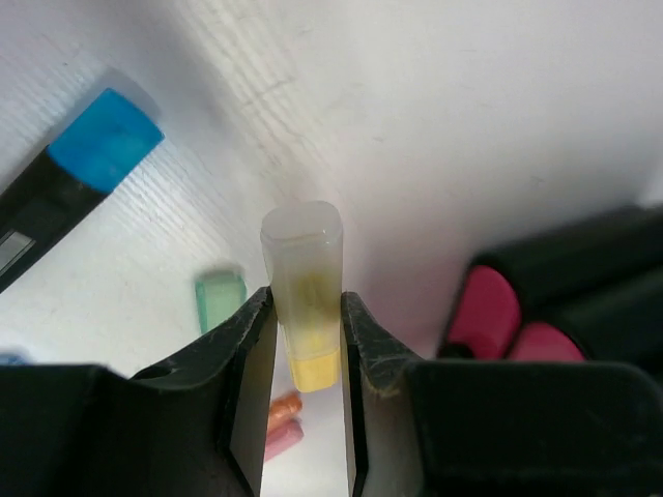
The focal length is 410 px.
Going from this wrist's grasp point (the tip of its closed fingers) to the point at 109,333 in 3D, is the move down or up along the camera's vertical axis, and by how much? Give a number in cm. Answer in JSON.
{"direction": "down", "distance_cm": 3.0}

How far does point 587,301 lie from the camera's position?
0.248 metres

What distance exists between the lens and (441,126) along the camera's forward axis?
9.57 inches

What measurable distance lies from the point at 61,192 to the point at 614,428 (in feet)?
0.623

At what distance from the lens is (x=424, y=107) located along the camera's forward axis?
9.05 inches

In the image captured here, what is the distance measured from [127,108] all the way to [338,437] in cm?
37.9

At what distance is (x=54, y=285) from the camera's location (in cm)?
20.3

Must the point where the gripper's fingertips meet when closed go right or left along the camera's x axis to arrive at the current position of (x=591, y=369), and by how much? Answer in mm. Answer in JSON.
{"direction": "right", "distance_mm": 28}

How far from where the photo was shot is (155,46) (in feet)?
0.529

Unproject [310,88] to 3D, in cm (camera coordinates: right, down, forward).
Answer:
(-0.6, -8.0, 19.7)

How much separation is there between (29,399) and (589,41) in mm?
323

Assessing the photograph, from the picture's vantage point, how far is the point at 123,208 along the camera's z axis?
19.4 cm

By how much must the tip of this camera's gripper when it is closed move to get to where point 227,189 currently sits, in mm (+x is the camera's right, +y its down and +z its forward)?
(-44, -49, 61)

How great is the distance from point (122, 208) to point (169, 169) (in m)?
0.030

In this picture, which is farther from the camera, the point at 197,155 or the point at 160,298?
the point at 160,298

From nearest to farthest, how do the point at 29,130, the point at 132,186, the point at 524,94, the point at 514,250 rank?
the point at 29,130, the point at 132,186, the point at 524,94, the point at 514,250

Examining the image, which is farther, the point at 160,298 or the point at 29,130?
the point at 160,298

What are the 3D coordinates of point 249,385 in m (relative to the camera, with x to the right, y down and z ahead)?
(-0.016, 0.029, 0.089)

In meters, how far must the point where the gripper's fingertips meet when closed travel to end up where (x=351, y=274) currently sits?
0.140

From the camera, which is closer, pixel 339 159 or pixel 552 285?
pixel 339 159

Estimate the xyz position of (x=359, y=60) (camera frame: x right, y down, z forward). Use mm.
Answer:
(18, -94, 199)

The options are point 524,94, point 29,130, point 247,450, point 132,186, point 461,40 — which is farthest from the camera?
point 524,94

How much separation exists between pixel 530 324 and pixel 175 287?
8.45 inches

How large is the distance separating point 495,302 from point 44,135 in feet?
0.897

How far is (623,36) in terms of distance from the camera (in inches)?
10.22

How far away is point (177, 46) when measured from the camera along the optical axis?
164 mm

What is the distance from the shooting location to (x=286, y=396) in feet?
1.105
